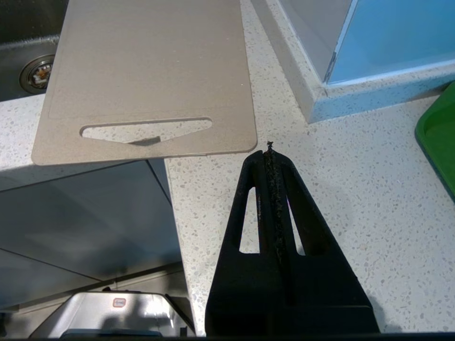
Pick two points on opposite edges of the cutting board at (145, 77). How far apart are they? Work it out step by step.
Physical span ~ 25.4 cm
Edges: (48, 83), (249, 71)
Apparent span = sqrt((249 - 48)**2 + (83 - 71)**2) = 201 px
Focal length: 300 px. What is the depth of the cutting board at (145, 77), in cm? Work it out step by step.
Depth = focal length * physical span / apparent span = 300 * 25.4 / 201 = 37.9 cm
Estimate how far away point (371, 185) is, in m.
0.33
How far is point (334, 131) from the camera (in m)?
0.36
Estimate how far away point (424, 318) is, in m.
0.27
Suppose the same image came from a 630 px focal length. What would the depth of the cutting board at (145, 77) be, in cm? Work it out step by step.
Depth = focal length * physical span / apparent span = 630 * 25.4 / 201 = 79.6 cm
